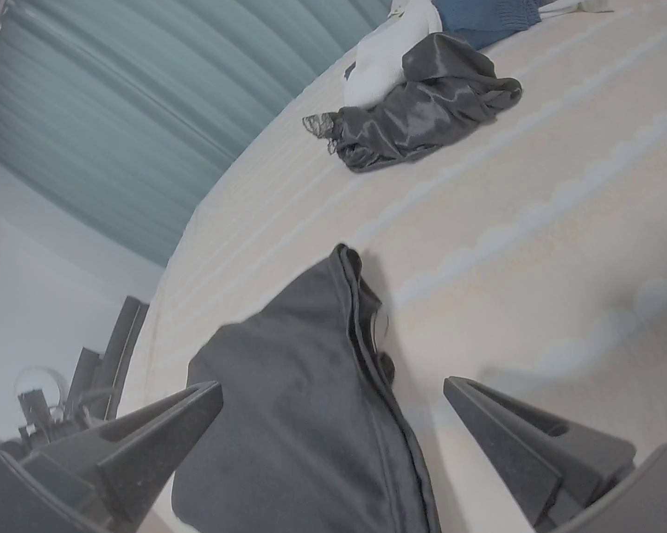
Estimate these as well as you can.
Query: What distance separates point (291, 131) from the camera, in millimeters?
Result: Close to 619mm.
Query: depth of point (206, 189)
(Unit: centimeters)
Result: Roughly 166.5cm.
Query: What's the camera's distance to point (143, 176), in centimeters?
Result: Roughly 147.6cm.
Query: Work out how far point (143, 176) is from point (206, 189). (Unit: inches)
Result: Around 21.0in.
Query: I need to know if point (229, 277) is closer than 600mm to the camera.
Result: Yes.
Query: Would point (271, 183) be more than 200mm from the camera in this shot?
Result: Yes.
